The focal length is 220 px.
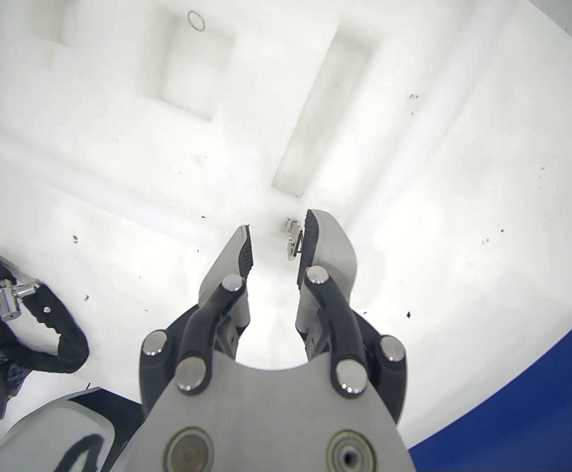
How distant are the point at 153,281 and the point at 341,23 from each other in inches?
10.70

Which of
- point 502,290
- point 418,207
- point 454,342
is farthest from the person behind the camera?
point 454,342

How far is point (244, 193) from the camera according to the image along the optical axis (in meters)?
0.17

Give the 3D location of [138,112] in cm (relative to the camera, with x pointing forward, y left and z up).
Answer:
(15.4, 10.5, 8.5)

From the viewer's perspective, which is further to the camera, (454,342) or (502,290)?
(454,342)

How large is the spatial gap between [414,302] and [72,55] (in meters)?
0.36

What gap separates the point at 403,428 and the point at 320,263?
407 mm

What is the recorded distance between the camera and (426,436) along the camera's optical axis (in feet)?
1.02

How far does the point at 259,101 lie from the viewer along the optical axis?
0.14 meters

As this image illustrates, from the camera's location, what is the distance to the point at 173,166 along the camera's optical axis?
16.8 centimetres

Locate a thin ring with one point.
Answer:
[196,19]

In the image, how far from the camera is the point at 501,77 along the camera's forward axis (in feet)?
0.42

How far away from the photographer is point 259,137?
0.499 feet

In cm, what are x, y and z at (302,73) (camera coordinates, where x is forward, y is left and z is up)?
(13.4, -1.5, 9.9)

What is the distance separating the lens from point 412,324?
218mm

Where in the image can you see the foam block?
[134,135]

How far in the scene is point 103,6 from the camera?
12.6 centimetres

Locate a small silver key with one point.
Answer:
(293, 242)

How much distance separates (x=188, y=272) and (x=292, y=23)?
0.22 metres

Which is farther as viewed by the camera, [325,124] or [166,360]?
[325,124]
